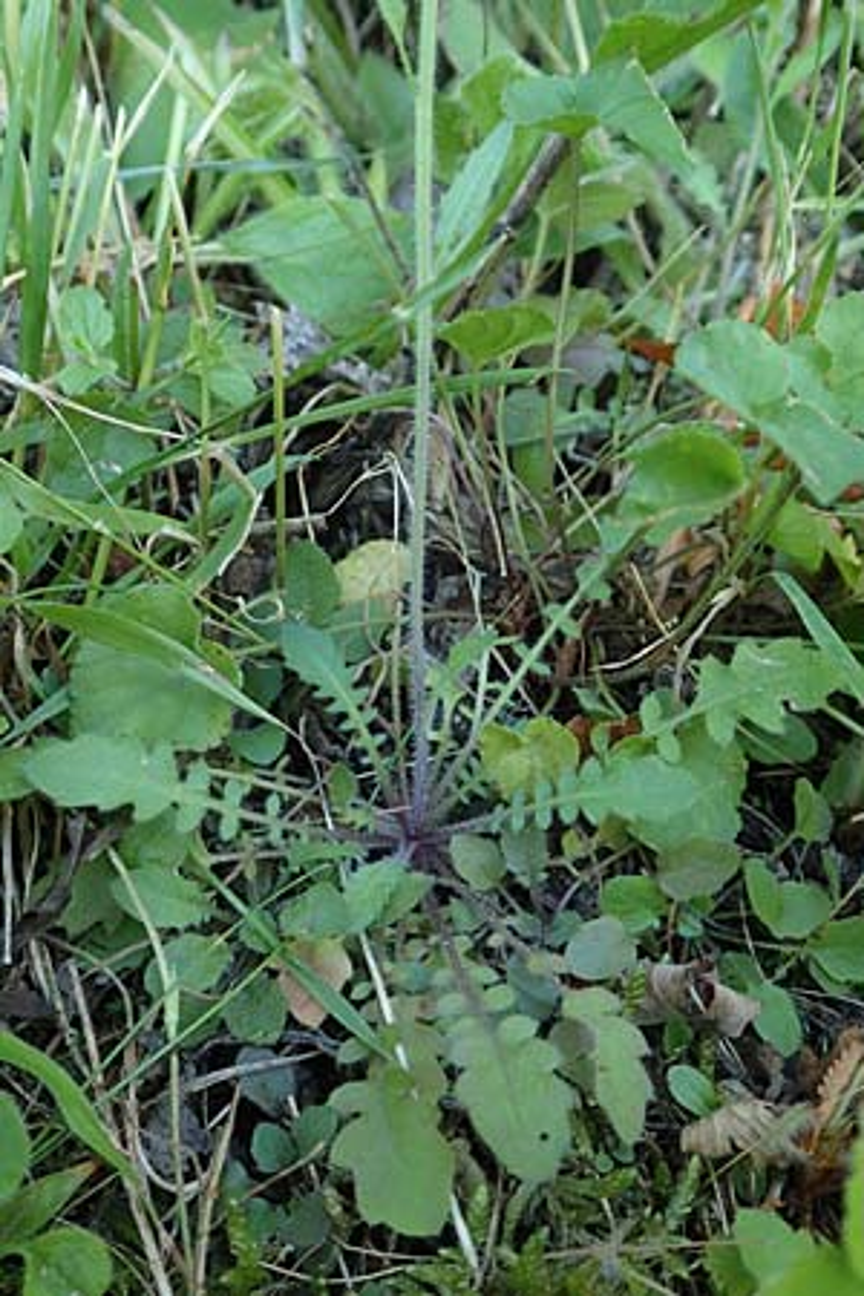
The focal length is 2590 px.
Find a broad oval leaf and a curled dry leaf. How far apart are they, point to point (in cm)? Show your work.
Broad oval leaf: pixel (396, 1153), depth ~ 57.7 cm
Curled dry leaf: pixel (750, 1130), depth ~ 60.4 cm
Difference in the image plane ~ 8.2 cm
Depth difference = 60.4 - 57.7 = 2.7 cm
Total distance = sqrt(difference in the image plane**2 + depth difference**2) = sqrt(8.2**2 + 2.7**2) = 8.6 cm
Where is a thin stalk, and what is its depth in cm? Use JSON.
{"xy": [280, 442], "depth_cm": 64.4}
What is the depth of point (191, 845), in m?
0.62
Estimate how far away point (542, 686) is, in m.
0.68
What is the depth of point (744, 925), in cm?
64.9
